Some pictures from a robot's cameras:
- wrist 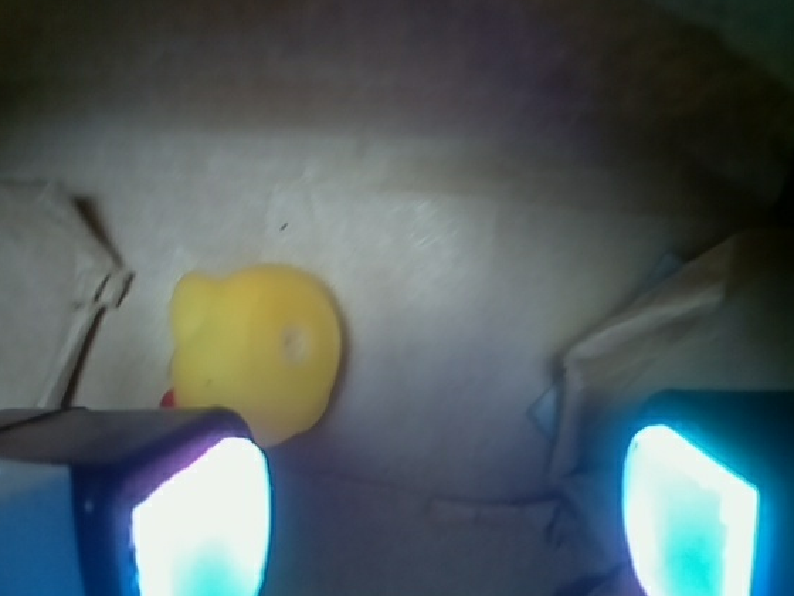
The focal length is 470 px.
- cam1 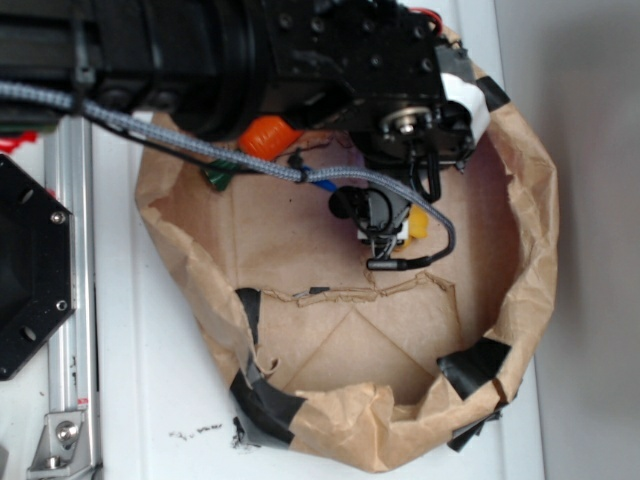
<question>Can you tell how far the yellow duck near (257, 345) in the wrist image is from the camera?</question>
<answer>7.7 centimeters</answer>
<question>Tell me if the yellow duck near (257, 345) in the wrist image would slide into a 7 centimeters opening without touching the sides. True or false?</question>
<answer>true</answer>
